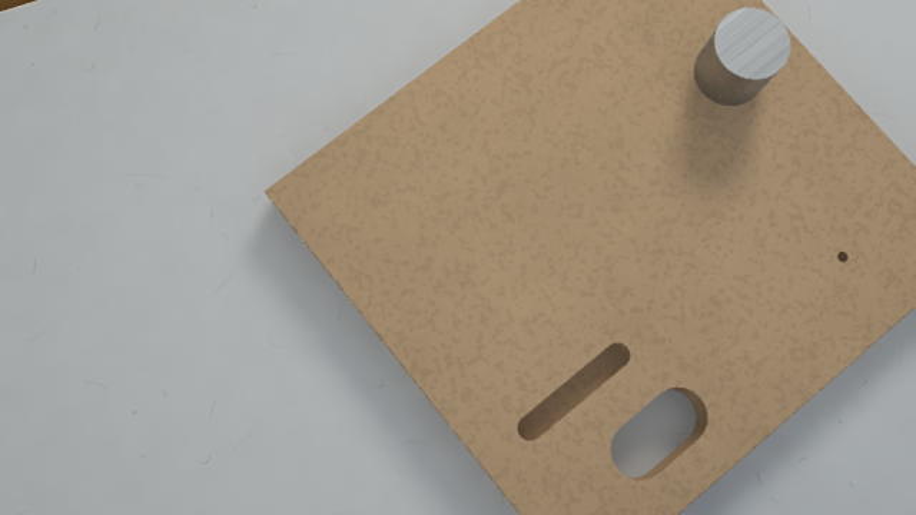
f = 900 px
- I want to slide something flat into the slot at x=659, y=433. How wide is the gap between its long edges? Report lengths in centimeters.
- ~2 cm
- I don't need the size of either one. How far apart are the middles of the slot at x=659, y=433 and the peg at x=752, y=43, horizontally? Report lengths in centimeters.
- ~15 cm
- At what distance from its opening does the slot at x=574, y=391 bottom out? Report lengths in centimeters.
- ~1 cm
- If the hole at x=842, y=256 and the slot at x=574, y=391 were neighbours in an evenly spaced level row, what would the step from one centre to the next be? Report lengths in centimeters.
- ~12 cm
